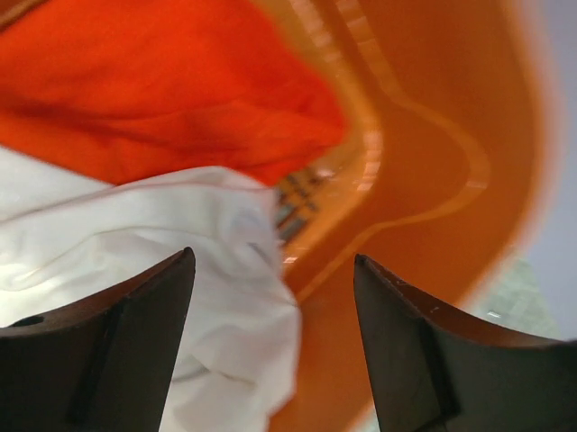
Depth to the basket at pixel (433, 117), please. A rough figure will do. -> The z-distance from the camera to the basket at pixel (433, 117) is 0.26 metres.
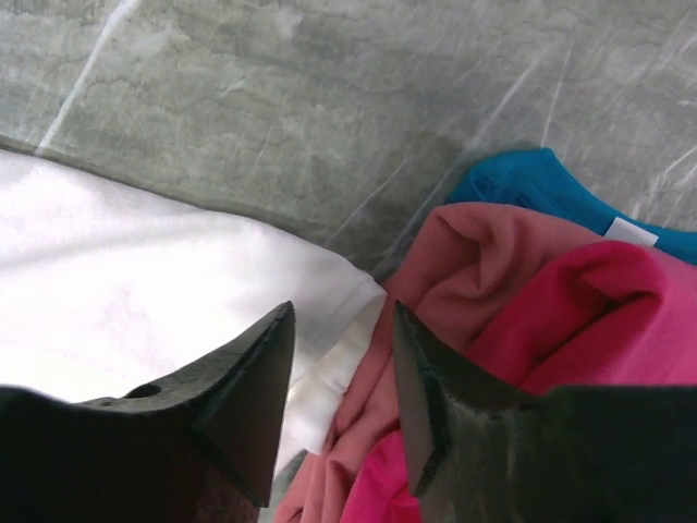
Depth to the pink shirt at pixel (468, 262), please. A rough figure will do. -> The z-distance from the camera to the pink shirt at pixel (468, 262) is 0.15 metres.
